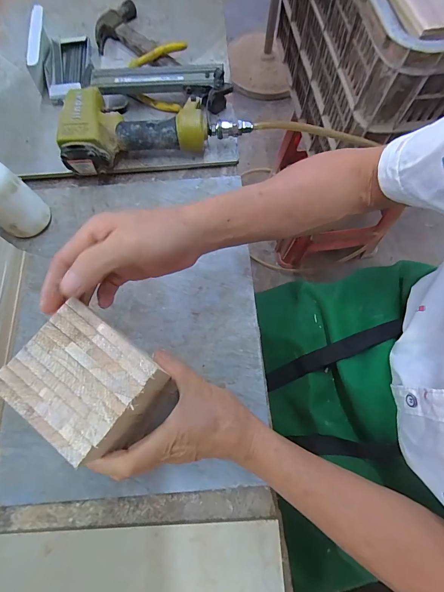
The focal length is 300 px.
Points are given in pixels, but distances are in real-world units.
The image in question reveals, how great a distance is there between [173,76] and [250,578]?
2.039 ft

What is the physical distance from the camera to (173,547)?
0.989 ft

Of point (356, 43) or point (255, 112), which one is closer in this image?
point (356, 43)

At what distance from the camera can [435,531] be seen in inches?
9.99

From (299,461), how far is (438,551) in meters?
0.122

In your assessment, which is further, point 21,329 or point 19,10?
point 19,10

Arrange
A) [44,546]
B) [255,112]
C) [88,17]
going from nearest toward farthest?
1. [44,546]
2. [88,17]
3. [255,112]

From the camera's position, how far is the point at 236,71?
1.318m

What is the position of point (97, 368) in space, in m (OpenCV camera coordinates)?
(-0.089, 0.052, 0.213)

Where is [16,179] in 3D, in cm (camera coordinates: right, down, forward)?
(-24.7, -13.9, 35.8)

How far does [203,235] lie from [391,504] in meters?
0.292

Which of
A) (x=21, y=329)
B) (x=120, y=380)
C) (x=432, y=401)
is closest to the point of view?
(x=120, y=380)

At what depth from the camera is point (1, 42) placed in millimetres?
514

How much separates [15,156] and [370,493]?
625mm

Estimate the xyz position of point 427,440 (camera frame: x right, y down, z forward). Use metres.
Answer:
(0.179, 0.126, 0.259)

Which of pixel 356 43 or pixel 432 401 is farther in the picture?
pixel 356 43

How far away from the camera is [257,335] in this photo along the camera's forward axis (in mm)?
369

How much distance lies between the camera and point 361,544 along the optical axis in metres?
0.246

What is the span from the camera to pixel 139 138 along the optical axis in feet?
1.329

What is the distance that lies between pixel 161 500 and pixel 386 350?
30.9 centimetres

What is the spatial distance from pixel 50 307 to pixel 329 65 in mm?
625

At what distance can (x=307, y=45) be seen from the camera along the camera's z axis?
2.188ft

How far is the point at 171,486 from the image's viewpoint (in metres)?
0.317
